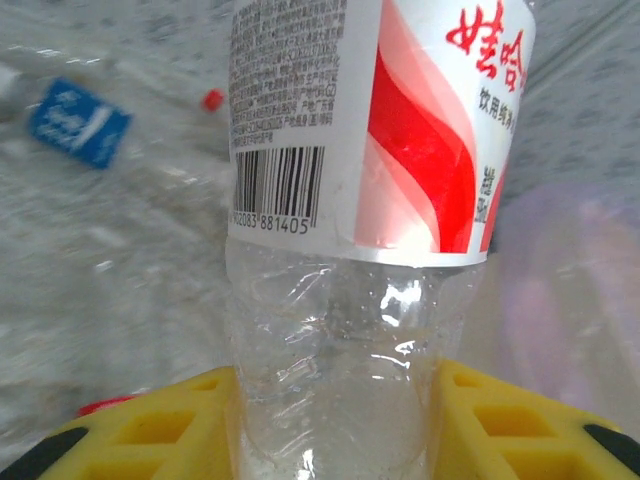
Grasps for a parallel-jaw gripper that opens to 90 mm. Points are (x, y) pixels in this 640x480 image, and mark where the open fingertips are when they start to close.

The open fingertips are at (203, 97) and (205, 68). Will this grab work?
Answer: No

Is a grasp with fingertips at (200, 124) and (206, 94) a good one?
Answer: Yes

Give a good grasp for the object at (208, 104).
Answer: [[192, 101], [221, 120]]

